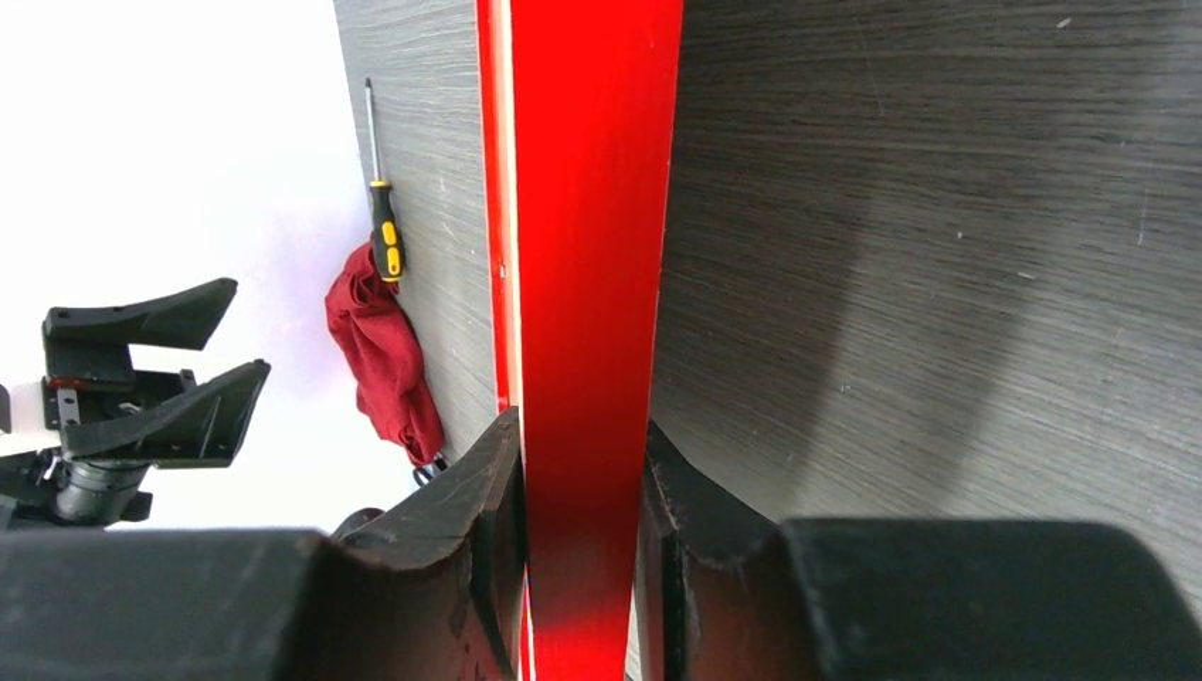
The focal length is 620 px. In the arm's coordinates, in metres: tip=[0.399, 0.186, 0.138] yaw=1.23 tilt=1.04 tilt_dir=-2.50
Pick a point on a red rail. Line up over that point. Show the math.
Red rail: pixel (588, 284)
Going straight down, the gripper lands at: (872, 323)
Error right in the image ≈ 0.040 m, after correcting for the viewing angle (in raw pixels, the point is left of the landing spot)
Error up in the image ≈ 0.047 m
Image right, in the arm's axes = (cos(yaw), sin(yaw)) = (cos(1.23), sin(1.23)) = (0.334, 0.942)
Image up, in the arm's axes = (-sin(yaw), cos(yaw)) = (-0.942, 0.334)
Move = error right * image right + error up * image up = 0.040 * (0.334, 0.942) + 0.047 * (-0.942, 0.334) = (-0.031, 0.053) m
New position = tip + move = (0.399, 0.186) + (-0.031, 0.053) = (0.368, 0.239) m
Distance to move = sqrt((-0.031)^2 + 0.053^2) = 0.061 m
Lined up already (within 0.02 m)? 0.061 >= 0.02, so no
